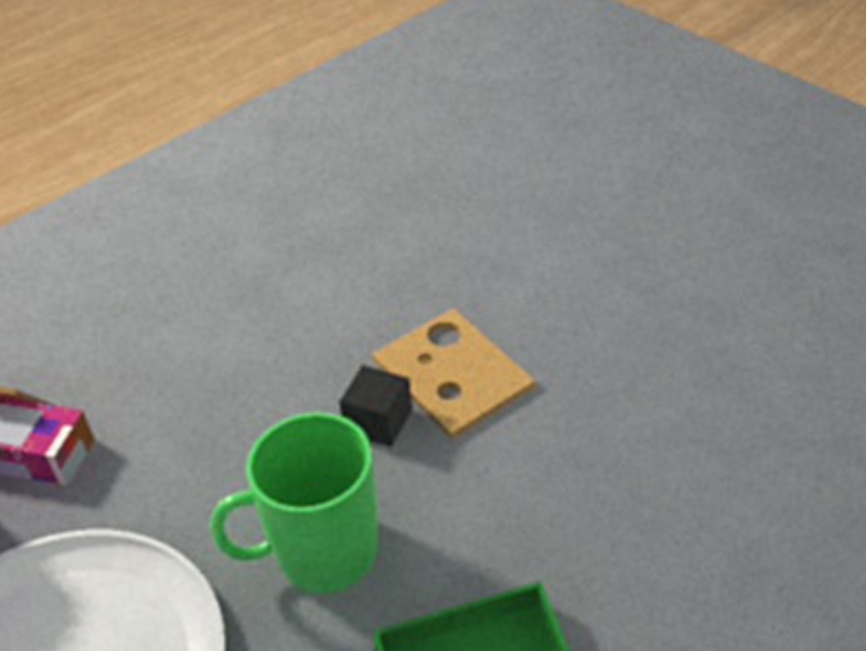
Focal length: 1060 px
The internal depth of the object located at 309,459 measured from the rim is 11.5cm.
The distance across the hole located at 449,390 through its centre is 2.3cm.
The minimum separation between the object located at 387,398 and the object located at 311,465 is 6.7cm.
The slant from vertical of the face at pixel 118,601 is 90 deg.
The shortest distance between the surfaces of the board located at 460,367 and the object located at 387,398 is 0.7cm.
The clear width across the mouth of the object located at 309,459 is 8.3cm.
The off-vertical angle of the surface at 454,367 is 90 deg.
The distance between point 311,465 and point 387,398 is 9.6cm.
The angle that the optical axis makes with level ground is 45 deg.
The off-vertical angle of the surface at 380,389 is 90 deg.
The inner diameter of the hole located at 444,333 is 3.3cm.
